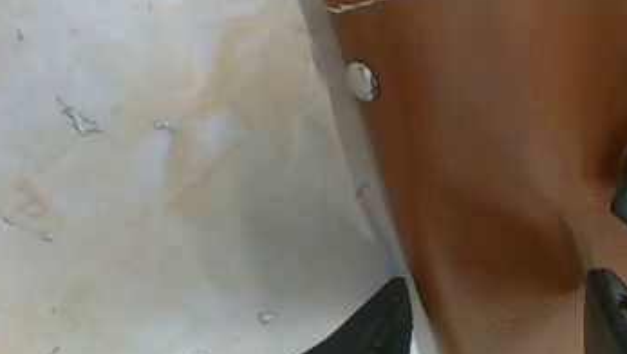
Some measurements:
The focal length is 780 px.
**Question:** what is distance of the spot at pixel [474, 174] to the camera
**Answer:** about 0.133 m

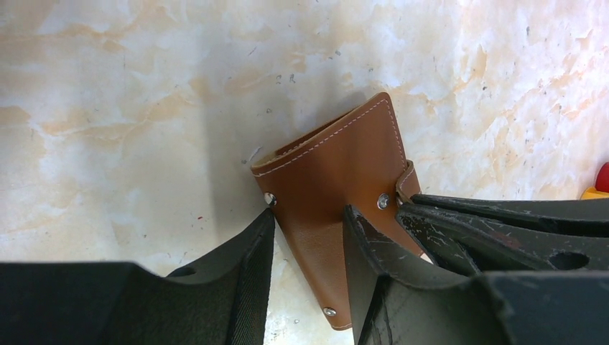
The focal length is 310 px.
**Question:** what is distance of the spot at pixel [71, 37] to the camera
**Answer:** about 0.106 m

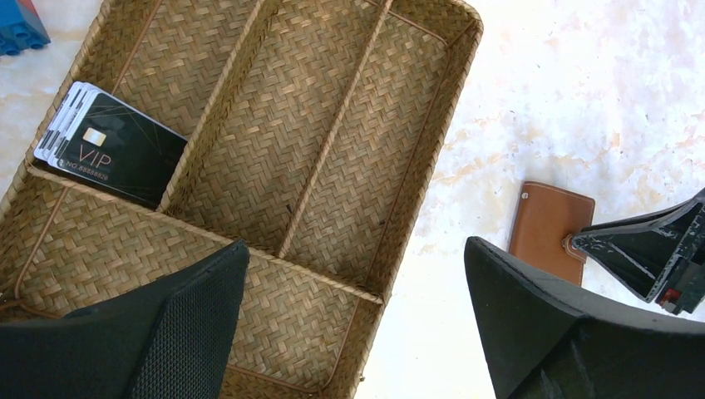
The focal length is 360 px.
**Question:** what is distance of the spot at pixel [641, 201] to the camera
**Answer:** about 0.410 m

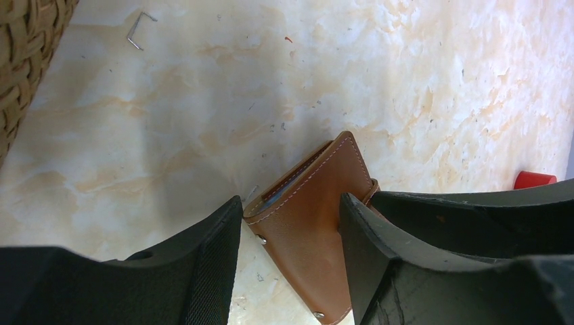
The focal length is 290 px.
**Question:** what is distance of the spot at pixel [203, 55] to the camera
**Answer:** about 0.132 m

